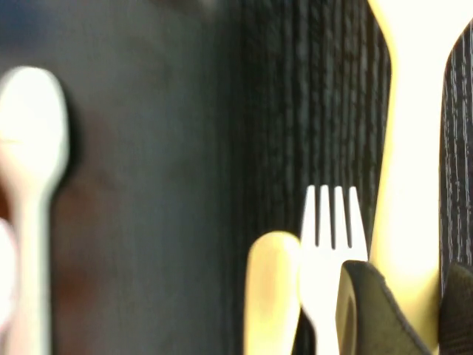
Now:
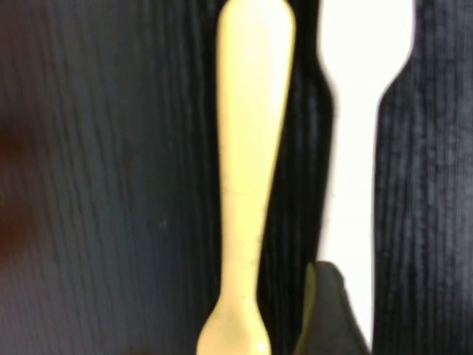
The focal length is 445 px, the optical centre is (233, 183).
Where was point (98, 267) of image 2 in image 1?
out of view
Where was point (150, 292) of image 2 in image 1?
out of view
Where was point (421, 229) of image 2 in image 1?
out of view
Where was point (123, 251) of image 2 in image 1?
out of view
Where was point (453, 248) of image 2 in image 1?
out of view
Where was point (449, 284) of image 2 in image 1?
out of view
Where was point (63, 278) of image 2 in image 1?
out of view
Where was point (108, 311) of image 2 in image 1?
out of view
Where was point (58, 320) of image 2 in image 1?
out of view
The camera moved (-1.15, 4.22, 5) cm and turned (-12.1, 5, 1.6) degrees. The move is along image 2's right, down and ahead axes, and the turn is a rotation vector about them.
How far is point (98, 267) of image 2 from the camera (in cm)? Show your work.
In image 1: out of view, so can't triangulate
Estimated depth ≈ 17.1 cm
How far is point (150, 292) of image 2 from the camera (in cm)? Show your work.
In image 1: out of view, so can't triangulate
Estimated depth ≈ 17.2 cm
